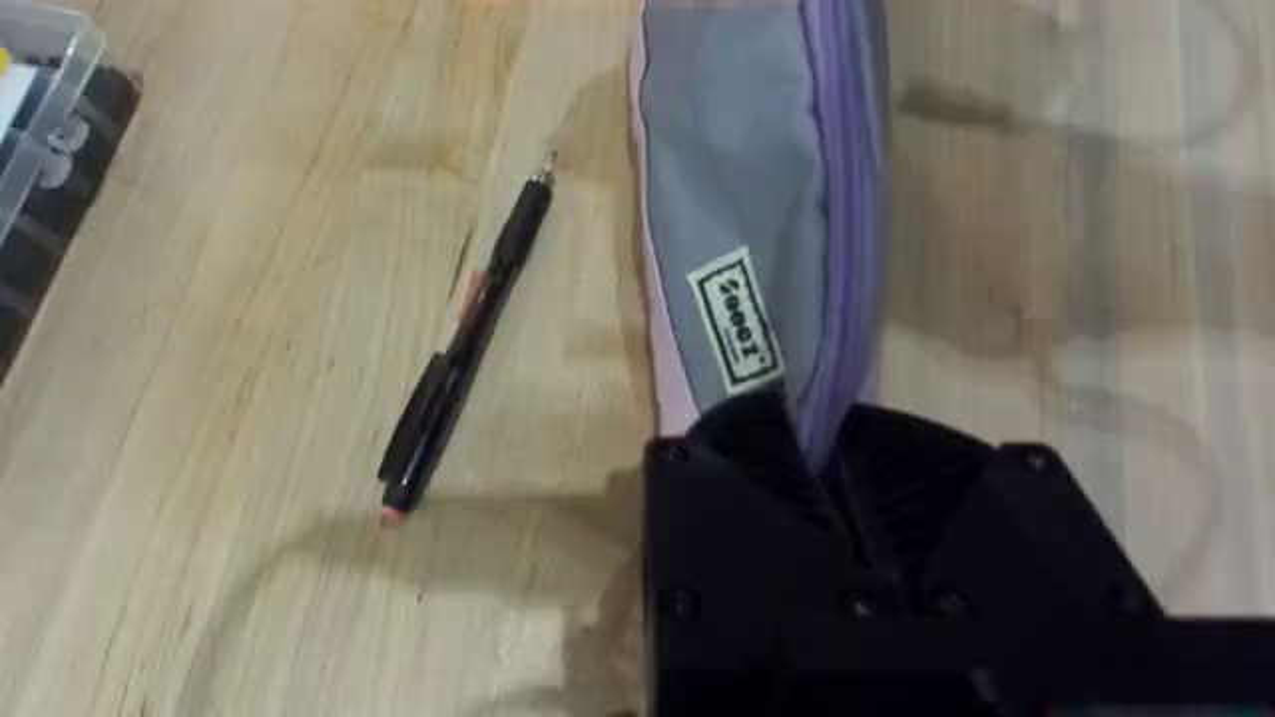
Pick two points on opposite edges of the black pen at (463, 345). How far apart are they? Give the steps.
True size ~ 15.0 cm
Edges: (381, 521), (553, 153)
Size in the image = sqrt((553 - 381)**2 + (521 - 153)**2) = 406 px
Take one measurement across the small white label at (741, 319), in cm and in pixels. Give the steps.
True size ~ 1.7 cm
Edges: (708, 331), (763, 312)
Size in the image = sqrt((763 - 708)**2 + (331 - 312)**2) = 58 px
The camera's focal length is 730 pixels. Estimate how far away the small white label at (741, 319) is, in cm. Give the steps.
Depth = focal length * true size / size in the image = 730 * 1.7 / 58 = 21.4 cm
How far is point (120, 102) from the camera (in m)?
0.272
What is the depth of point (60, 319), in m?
0.251
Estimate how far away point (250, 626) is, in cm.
22.4
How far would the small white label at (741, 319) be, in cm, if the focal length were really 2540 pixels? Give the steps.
Depth = focal length * true size / size in the image = 2540 * 1.7 / 58 = 74.4 cm
